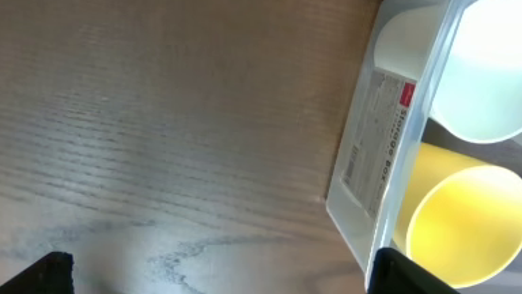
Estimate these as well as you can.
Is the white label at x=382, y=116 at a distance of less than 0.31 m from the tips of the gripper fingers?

Yes

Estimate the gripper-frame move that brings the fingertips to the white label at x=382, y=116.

0.098 m to the right; 0.039 m down; 0.157 m forward

